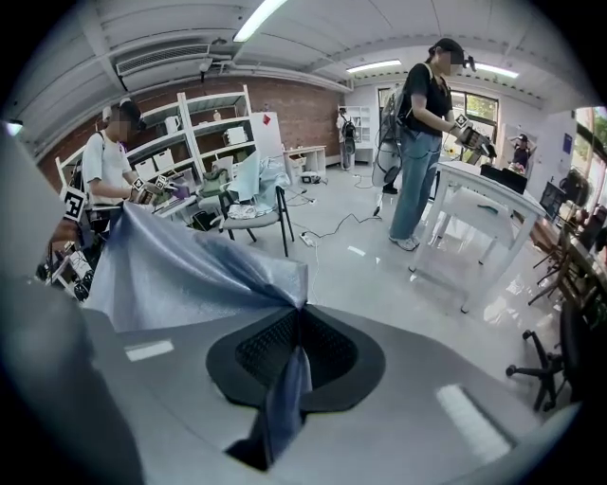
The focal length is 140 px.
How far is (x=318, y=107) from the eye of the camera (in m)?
3.28

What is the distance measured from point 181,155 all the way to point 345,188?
3.04 metres

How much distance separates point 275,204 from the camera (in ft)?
3.39

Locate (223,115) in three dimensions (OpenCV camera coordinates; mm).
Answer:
(-1491, -2306, 1982)

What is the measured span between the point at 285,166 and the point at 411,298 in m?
2.98

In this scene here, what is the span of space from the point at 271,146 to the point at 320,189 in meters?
1.23

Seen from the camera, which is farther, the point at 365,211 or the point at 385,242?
the point at 365,211

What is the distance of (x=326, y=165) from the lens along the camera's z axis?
446.5cm

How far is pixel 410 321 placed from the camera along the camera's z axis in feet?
2.22

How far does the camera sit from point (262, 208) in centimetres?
105.0

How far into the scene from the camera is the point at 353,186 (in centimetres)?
266.3

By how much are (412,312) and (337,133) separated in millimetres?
5316

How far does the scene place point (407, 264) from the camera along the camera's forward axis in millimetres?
1025

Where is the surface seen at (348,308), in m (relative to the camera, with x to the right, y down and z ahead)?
(0.289, 0.448, 0.827)

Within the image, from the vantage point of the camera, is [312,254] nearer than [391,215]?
Yes

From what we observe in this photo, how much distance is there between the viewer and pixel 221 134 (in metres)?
2.09

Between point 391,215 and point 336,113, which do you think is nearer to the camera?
point 391,215

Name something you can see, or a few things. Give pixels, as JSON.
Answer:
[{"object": "cloth", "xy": [179, 275]}, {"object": "white table", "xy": [484, 204]}]
